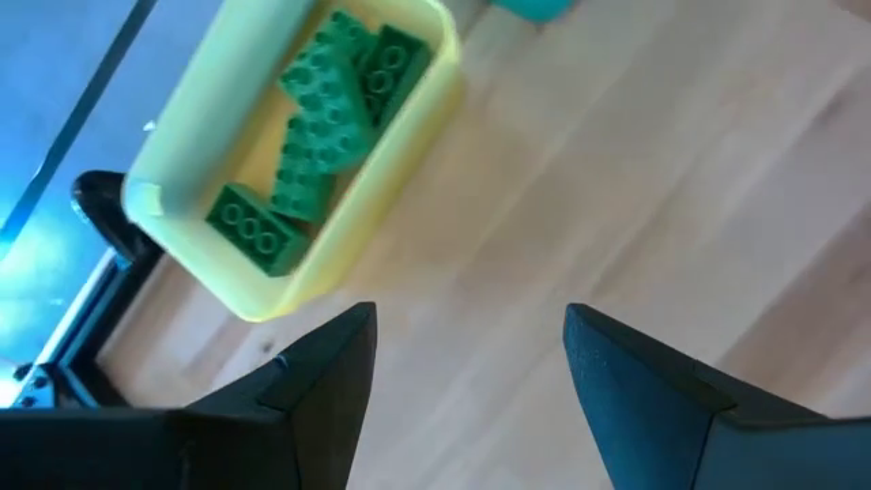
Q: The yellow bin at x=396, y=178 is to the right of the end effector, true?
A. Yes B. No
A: B
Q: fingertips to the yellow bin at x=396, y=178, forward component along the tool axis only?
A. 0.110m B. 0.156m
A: B
